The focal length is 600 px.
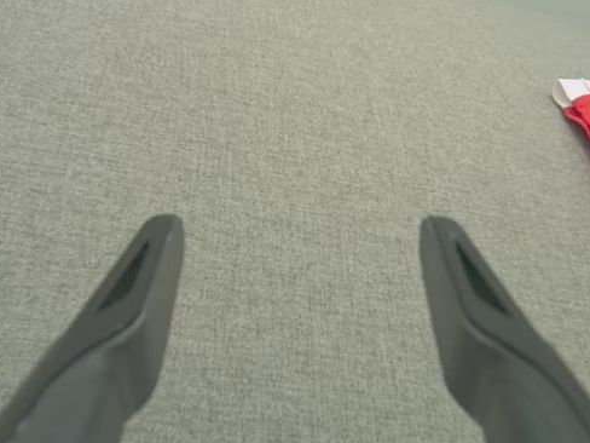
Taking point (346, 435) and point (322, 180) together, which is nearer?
point (346, 435)

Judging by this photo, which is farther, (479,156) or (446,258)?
(479,156)

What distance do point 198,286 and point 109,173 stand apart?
0.166 ft

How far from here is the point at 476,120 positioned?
28.3 centimetres

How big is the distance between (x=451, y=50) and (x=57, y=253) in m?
0.248

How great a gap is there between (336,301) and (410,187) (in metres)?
0.066

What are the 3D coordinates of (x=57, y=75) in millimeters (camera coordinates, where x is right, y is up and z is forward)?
(-89, 55, 217)

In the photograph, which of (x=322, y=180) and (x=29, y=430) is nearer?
(x=29, y=430)

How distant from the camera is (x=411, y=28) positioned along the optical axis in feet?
1.114

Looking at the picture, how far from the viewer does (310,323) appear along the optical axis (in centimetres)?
18.6

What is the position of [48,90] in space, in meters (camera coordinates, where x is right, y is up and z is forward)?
(-0.090, 0.048, 0.211)

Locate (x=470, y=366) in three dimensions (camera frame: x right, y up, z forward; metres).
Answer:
(0.024, -0.019, 0.080)

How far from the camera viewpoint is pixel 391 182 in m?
0.233

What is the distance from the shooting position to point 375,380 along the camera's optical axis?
0.182 m

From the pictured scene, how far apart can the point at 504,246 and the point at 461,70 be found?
0.124m

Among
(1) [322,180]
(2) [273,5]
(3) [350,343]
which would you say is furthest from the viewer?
(2) [273,5]

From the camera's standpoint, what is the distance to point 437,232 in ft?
0.317

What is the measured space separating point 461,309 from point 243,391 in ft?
0.332

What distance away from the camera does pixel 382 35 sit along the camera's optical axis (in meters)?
0.318

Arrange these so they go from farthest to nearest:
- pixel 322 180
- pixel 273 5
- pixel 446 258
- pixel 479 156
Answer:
1. pixel 273 5
2. pixel 479 156
3. pixel 322 180
4. pixel 446 258

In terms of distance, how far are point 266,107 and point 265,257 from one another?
74mm

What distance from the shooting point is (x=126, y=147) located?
20.5 centimetres

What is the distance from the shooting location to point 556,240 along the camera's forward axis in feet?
0.792
